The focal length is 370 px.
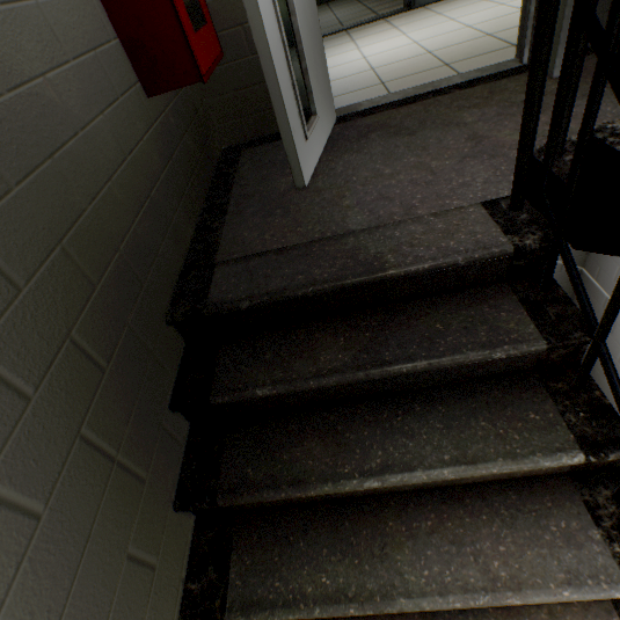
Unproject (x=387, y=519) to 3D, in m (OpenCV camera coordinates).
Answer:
(0.27, 0.72, 1.28)

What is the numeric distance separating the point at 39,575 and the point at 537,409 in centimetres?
144

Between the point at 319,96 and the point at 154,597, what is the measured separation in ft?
8.19

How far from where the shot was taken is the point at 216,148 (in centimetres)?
262

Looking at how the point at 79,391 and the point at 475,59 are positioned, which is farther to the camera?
the point at 475,59

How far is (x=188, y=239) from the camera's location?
1.87 meters

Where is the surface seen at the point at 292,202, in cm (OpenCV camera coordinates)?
(-9, -57, 194)

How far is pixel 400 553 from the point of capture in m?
1.21

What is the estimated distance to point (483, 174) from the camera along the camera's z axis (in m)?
1.69

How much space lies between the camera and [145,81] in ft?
5.52

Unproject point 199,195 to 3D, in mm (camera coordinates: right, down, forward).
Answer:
(-642, -670, 2141)

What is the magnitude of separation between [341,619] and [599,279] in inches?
146

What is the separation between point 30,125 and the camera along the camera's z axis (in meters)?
1.00

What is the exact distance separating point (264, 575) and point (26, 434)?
89cm

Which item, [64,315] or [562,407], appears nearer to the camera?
[64,315]

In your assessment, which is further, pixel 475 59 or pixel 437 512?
pixel 475 59

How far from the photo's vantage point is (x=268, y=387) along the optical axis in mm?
1355

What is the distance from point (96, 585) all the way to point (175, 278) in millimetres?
1110

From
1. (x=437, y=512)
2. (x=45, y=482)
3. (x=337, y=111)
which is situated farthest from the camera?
(x=337, y=111)

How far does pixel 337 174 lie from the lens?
204 centimetres

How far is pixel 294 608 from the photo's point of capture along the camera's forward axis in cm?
117

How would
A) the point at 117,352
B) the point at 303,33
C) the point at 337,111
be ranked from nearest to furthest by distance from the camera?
the point at 117,352
the point at 303,33
the point at 337,111

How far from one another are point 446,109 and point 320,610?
8.49 ft
